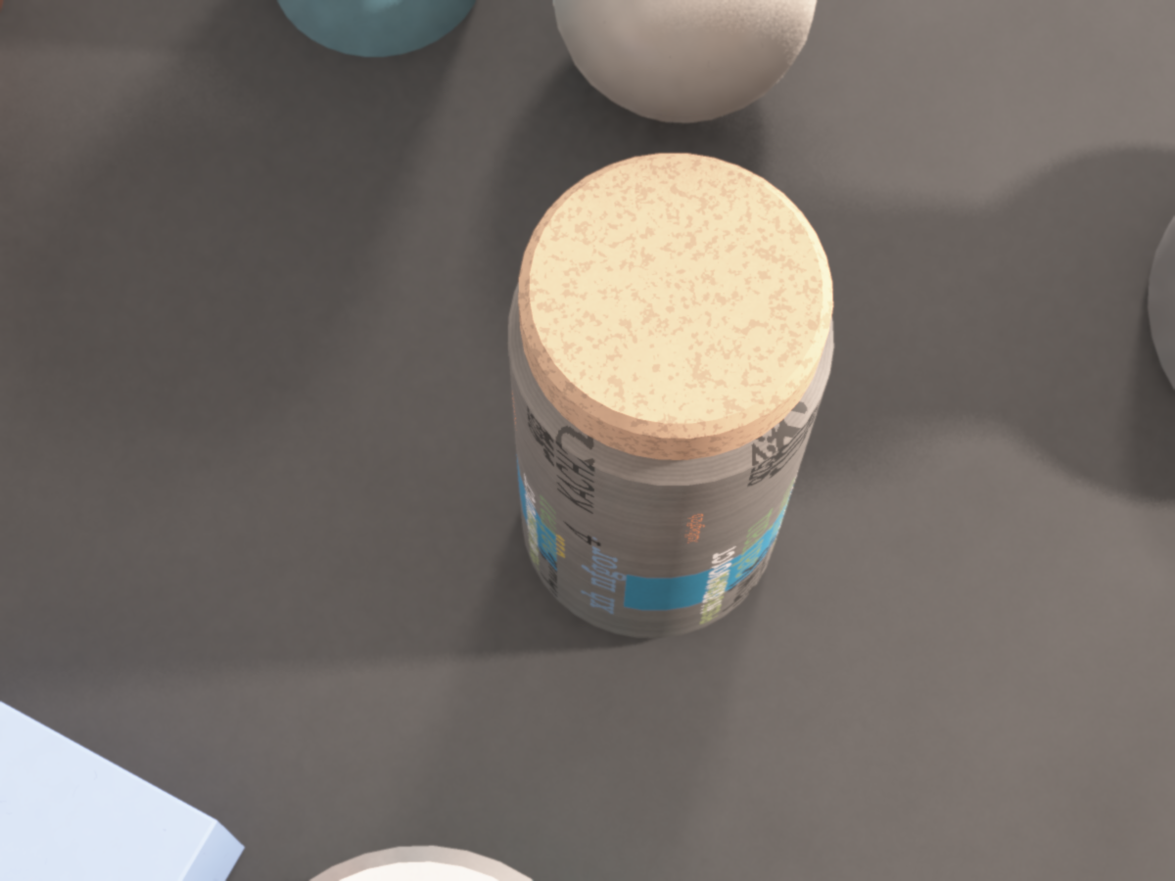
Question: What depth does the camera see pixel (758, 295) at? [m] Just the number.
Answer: 0.343

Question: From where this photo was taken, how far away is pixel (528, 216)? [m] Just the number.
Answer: 0.499

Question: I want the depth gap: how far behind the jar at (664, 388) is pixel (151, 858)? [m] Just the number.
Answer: 0.066

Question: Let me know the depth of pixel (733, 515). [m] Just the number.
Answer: 0.377

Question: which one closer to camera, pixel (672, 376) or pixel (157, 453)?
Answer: pixel (672, 376)

